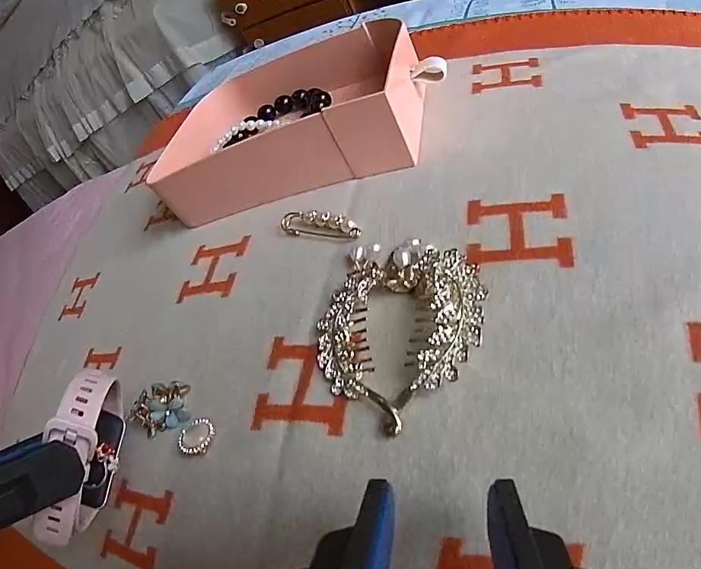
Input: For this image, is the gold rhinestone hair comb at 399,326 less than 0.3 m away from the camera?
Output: yes
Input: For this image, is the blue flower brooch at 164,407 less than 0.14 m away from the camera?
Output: no
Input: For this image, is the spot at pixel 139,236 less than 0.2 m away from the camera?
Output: no
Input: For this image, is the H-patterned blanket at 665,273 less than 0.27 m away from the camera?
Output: yes
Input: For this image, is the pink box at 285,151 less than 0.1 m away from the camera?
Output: no
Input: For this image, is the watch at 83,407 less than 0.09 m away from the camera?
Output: no
